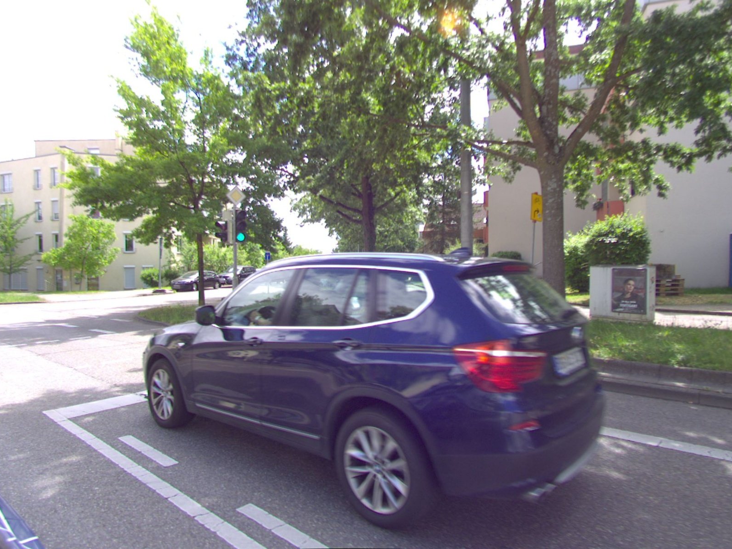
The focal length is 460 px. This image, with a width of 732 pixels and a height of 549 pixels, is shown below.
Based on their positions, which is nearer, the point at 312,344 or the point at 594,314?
the point at 594,314

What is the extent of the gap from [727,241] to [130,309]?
2492cm

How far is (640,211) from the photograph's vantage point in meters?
18.7

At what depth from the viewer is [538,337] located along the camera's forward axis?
3.69 meters

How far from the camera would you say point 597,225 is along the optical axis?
26.1 m

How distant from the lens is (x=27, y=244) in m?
41.7

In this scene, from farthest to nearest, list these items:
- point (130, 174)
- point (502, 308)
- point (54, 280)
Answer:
1. point (54, 280)
2. point (130, 174)
3. point (502, 308)

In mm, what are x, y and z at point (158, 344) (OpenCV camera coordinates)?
(-4870, 1585, 10546)

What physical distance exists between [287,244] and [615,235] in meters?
11.7

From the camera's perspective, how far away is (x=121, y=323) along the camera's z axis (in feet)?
51.3

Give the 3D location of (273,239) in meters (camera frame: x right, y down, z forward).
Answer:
(-4.05, -1.50, 19.83)

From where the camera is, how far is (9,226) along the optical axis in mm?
36933

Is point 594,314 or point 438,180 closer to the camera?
point 594,314

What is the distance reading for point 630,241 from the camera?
14873 millimetres

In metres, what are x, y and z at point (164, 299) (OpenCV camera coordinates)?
(-12.50, 1.53, 28.01)

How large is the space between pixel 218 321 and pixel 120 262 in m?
31.8

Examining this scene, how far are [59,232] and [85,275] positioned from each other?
7.82m

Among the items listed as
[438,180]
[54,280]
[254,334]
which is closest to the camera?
[254,334]

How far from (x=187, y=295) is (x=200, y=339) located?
862 inches

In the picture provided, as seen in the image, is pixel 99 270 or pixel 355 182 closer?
pixel 355 182

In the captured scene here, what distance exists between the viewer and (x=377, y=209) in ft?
84.8

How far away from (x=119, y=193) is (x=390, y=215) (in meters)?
17.7

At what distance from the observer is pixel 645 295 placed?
10.0ft
